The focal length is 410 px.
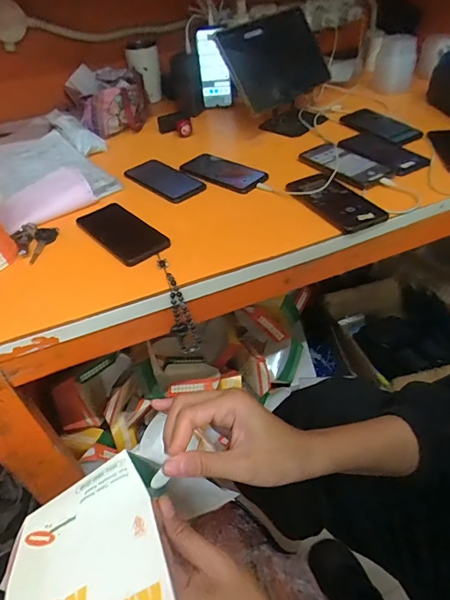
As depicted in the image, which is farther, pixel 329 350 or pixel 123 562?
pixel 329 350

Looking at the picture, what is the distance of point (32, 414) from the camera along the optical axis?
0.58 m

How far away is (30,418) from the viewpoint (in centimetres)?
58.5

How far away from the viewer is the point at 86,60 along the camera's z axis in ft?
3.40

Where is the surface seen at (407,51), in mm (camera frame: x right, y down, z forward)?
(384, -522, 868)

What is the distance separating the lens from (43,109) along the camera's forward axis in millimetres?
1196

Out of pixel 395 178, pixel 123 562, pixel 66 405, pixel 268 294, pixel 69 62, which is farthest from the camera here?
pixel 69 62

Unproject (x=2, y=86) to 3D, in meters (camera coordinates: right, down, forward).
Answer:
(-0.591, -0.569, 1.097)

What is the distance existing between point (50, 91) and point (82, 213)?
2.260 ft

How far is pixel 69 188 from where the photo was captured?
2.306ft

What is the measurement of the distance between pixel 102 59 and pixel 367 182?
0.77 metres

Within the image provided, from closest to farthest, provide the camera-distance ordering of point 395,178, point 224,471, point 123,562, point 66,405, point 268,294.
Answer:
point 123,562, point 224,471, point 268,294, point 395,178, point 66,405

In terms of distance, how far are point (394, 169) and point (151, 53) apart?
0.66 meters

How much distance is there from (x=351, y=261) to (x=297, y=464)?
401 millimetres

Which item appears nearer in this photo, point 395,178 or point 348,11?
point 395,178

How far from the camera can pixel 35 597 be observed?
251 millimetres

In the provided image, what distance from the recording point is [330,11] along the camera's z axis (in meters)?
1.08

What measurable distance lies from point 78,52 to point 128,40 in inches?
5.41

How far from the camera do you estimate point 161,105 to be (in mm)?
1038

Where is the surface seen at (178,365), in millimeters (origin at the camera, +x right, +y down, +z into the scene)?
(-116, 163, 1023)

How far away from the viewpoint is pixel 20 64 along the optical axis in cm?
103.7

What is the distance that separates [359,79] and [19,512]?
1348 mm

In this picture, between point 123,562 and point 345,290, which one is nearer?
point 123,562
